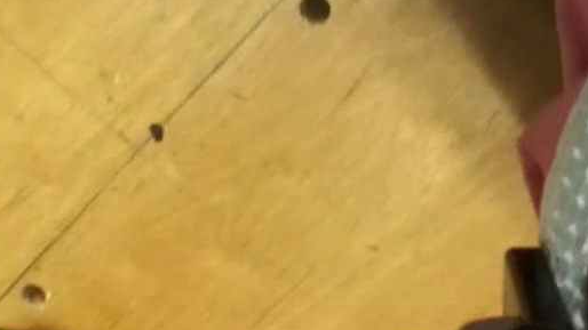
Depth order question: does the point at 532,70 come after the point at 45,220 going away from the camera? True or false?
false

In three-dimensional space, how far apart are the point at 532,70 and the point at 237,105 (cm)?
The point at 237,105 lies at a distance from the point at 532,70 of about 9.4 cm.

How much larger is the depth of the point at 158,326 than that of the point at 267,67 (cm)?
Behind the point at 267,67, at a greater camera distance, sits the point at 158,326, by 5.5 cm.

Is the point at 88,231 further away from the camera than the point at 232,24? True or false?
true

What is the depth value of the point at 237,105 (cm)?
The point at 237,105 appears at a camera distance of 27.5 cm.

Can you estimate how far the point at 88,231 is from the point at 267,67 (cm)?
A straight line from the point at 267,67 to the point at 88,231 would be 9.5 cm long.

